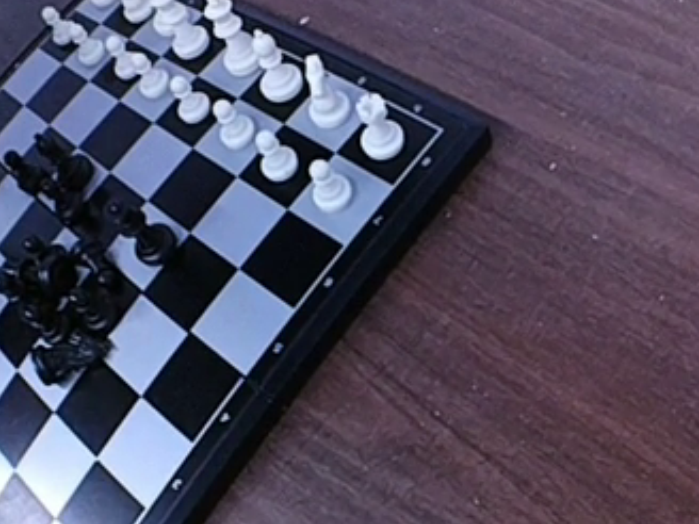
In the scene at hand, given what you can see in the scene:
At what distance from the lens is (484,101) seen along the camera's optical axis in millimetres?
317

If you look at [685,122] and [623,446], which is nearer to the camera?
[623,446]

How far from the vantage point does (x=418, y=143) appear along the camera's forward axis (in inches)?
11.62

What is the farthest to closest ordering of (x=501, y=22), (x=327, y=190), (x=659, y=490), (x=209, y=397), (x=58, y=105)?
(x=58, y=105), (x=501, y=22), (x=327, y=190), (x=209, y=397), (x=659, y=490)

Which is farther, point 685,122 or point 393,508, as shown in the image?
point 685,122

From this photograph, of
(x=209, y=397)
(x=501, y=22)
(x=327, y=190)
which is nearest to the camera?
(x=209, y=397)

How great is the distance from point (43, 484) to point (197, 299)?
0.10 metres

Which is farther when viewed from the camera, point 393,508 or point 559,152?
point 559,152

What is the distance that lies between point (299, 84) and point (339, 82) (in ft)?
0.06

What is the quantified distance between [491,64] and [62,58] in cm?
24.1

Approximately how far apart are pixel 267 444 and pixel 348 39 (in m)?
0.20

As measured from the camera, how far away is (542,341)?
0.862 feet

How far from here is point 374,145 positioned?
29.4 cm

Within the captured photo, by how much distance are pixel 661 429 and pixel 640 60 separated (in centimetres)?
17.1

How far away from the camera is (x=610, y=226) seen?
10.83 inches

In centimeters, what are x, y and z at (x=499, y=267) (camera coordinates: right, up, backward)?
(5.9, -0.2, -28.0)

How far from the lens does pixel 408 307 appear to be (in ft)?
0.93

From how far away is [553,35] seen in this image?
0.32 meters

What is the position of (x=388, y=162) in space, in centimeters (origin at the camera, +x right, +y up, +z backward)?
(1.6, 4.0, -29.5)

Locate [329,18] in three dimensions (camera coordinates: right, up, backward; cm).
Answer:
(-1.3, 12.7, -36.5)

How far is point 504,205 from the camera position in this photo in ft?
0.96

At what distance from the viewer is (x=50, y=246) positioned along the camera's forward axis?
1.007 ft

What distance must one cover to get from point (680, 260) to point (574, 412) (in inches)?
2.94
